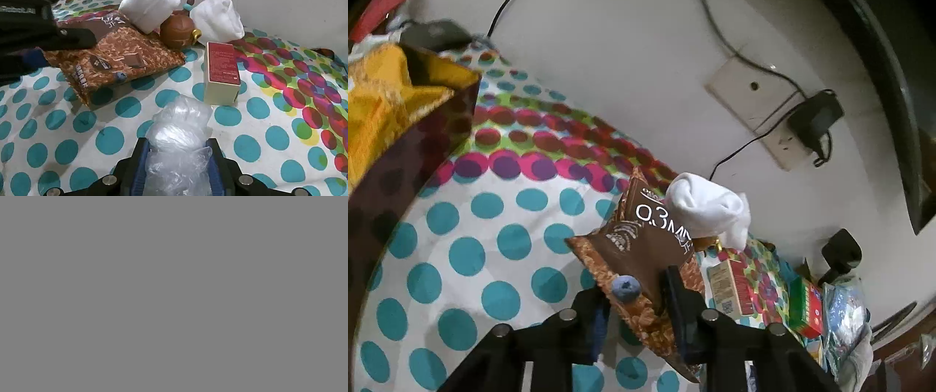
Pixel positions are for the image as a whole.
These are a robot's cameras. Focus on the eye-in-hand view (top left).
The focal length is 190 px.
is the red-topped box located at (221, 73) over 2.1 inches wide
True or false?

False

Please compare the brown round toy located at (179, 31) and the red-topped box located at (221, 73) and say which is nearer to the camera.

red-topped box

